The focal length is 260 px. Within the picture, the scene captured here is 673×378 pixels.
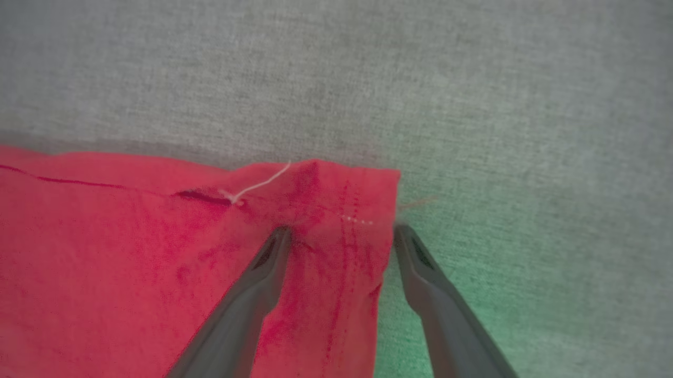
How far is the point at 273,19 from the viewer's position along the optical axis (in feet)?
0.326

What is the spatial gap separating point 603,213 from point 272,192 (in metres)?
0.121

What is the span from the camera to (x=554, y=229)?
0.092 meters

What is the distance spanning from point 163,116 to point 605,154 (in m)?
0.168

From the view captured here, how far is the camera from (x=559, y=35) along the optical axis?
0.091 m

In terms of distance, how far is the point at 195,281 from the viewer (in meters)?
0.101

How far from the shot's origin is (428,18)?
0.310 ft

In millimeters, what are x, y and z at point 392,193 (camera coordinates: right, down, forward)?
(21, 2, 95)

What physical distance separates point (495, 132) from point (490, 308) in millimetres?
65

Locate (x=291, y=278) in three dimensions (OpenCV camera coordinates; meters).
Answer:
(-0.017, 0.034, 0.098)

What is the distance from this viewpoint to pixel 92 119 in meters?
0.106

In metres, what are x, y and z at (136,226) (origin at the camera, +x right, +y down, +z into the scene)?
(-0.080, 0.015, 0.102)

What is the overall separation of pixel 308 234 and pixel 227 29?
0.285 feet

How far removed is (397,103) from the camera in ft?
0.313

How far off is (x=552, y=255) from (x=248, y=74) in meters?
0.132

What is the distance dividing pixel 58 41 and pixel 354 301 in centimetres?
17.1

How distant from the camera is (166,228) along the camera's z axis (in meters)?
0.101

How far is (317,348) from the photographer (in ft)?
0.319
